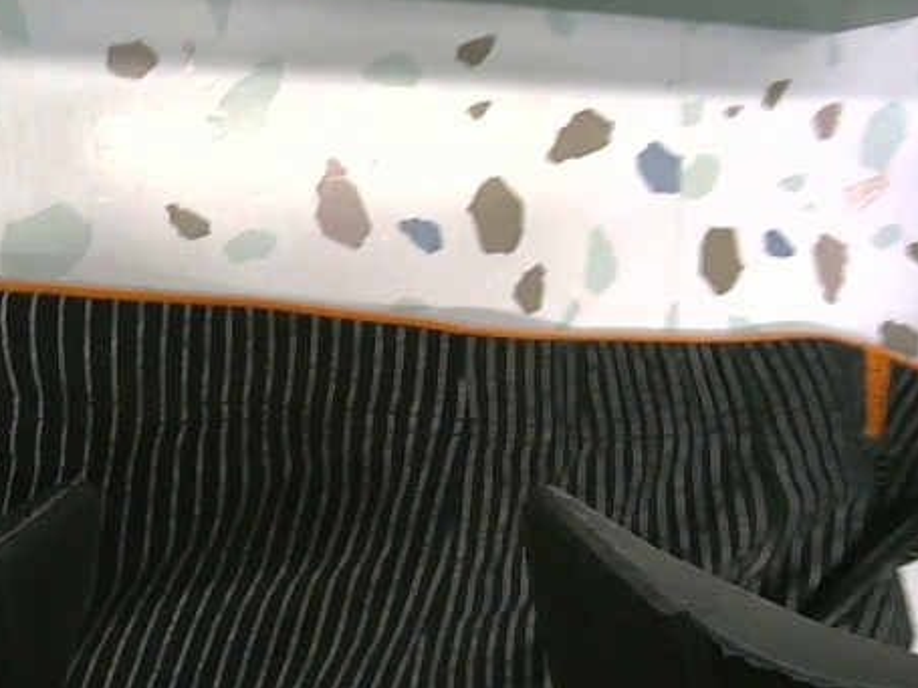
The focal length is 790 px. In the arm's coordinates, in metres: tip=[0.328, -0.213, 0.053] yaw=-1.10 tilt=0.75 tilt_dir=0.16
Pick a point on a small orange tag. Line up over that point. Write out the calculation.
Small orange tag: pixel (876, 360)
Going straight down, the gripper lands at: (271, 457)
Error right in the picture ≈ 0.181 m
Error up in the picture ≈ 0.019 m
Picture right, in the arm's axes = (cos(yaw), sin(yaw)) = (cos(-1.10), sin(-1.10)) = (0.454, -0.891)
Picture up, in the arm's axes = (-sin(yaw), cos(yaw)) = (0.891, 0.454)
Move = error right × picture right + error up × picture up = 0.181 × (0.454, -0.891) + 0.019 × (0.891, 0.454) = (0.099, -0.153) m
Target = tip + move = (0.328, -0.213) + (0.099, -0.153) = (0.427, -0.366) m
Length of the move = √(0.099² + (-0.153)²) = 0.182 m
Lined up before moving (within 0.02 m)? 0.182 ≥ 0.02, so no
